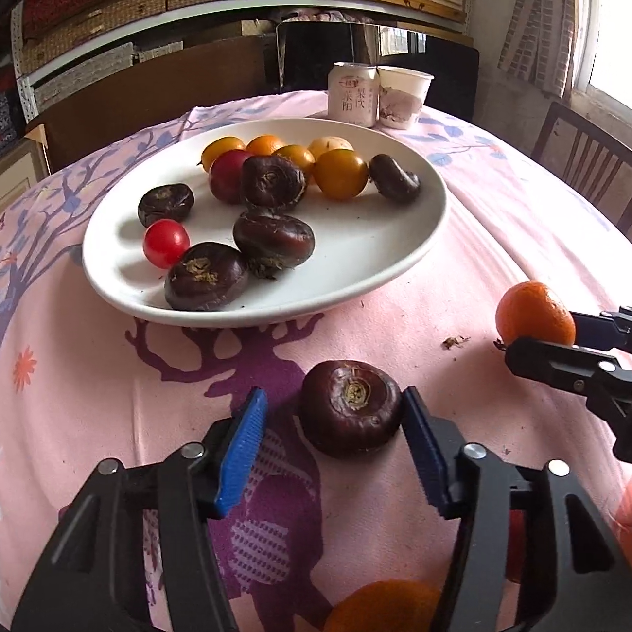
Input: If the red tomato at (x=165, y=242) stays put, which way does the white plate at (x=370, y=240) go to reach it, right or left?
Output: left
Input: which way would the orange at (x=529, y=310) have to go, left or right, to be in the middle of the frame horizontally?
Output: left
Input: Looking at the picture, would you say the dark chestnut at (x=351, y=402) is left or right of the orange at (x=529, y=310)?
Output: left
Input: Is the dark chestnut narrow enough to fit in a gripper that opens to 0.02 meters?
Output: no
Input: Okay, so there's the dark chestnut. Is the white plate at (x=370, y=240) farther from the camera than that, or closer?
Output: farther
Input: To get to the dark chestnut, what vertical direction in the photo does the red tomato at (x=165, y=242) need to move in?
Output: down
Input: The dark chestnut stays where it is. Does the white plate at (x=370, y=240) need to move up or down in the image to get there?
Output: down
Input: in terms of distance from the camera, is the orange at (x=529, y=310) farther or closer than the white plate at (x=370, y=240)?
Output: closer
